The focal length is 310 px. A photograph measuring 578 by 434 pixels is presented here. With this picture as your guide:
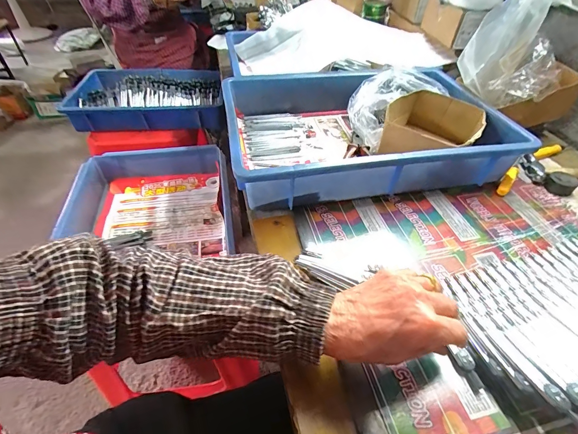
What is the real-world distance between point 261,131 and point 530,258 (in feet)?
1.449

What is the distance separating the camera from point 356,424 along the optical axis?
25.9 cm

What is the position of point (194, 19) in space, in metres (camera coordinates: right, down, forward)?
(-0.420, -0.882, 1.377)

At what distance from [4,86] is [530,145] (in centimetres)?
258.2

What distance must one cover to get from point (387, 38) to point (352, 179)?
61.1 cm

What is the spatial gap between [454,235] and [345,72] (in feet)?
1.222

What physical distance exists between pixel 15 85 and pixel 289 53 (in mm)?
1968

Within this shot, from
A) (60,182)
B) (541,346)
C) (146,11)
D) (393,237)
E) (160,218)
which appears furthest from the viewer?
(60,182)

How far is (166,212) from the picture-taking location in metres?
0.647

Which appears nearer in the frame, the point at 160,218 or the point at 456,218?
the point at 456,218

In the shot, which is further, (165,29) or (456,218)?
(165,29)

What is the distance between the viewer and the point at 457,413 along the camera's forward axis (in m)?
0.268

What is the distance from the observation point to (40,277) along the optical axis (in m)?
0.225

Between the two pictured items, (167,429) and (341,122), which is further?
(341,122)

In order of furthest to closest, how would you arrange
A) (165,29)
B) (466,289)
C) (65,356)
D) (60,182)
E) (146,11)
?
1. (60,182)
2. (165,29)
3. (146,11)
4. (466,289)
5. (65,356)

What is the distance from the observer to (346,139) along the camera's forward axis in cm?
56.2

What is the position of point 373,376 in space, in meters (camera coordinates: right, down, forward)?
(0.077, 0.146, 0.281)

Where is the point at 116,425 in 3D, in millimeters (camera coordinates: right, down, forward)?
(-229, 277, 409)

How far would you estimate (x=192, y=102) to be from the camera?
0.874 m

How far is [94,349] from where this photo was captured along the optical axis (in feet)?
0.833

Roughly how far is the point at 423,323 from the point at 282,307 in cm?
10.4

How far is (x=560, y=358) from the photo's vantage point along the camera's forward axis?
273 millimetres

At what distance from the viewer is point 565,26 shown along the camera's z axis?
58.4 cm
